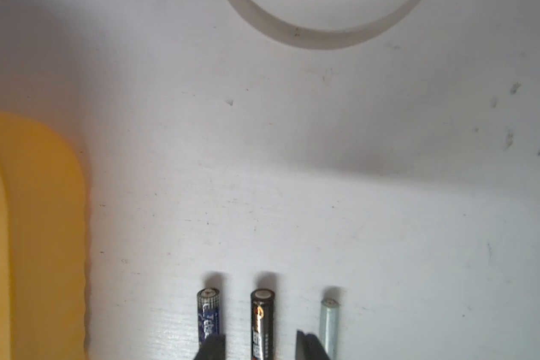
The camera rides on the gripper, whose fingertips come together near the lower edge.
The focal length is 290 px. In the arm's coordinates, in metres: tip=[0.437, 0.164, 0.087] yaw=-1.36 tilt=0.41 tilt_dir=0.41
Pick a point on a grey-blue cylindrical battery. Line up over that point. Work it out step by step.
Grey-blue cylindrical battery: at (209, 295)
Spot straight below the gripper: (268, 269)
Gap right in the picture ≈ -0.033 m
Gap up in the picture ≈ -0.011 m
Picture right, in the arm's axes = (cos(yaw), sin(yaw)) = (cos(-1.36), sin(-1.36)) = (0.209, -0.978)
Picture up, in the arm's axes = (-sin(yaw), cos(yaw)) = (0.978, 0.209)
Move = gap right · picture right + gap up · picture up = -0.033 · (0.209, -0.978) + (-0.011) · (0.978, 0.209) = (-0.018, 0.030) m
Goal = tip + move = (0.437, 0.164) + (-0.018, 0.030) = (0.419, 0.194) m
Length of the move = √((-0.018)² + 0.030²) = 0.035 m
Lined up before the move (within 0.02 m)? 0.035 ≥ 0.02, so no
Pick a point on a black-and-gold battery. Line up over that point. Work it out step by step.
Black-and-gold battery: at (263, 295)
Spot straight below the gripper: (268, 269)
Gap right in the picture ≈ -0.002 m
Gap up in the picture ≈ -0.011 m
Picture right, in the arm's axes = (cos(yaw), sin(yaw)) = (cos(-1.36), sin(-1.36)) = (0.209, -0.978)
Picture up, in the arm's axes = (-sin(yaw), cos(yaw)) = (0.978, 0.209)
Move = gap right · picture right + gap up · picture up = -0.002 · (0.209, -0.978) + (-0.011) · (0.978, 0.209) = (-0.011, 0.000) m
Goal = tip + move = (0.437, 0.164) + (-0.011, 0.000) = (0.426, 0.164) m
Length of the move = √((-0.011)² + 0.000²) = 0.011 m
Lined up before the move (within 0.02 m)? 0.011 < 0.02, so yes
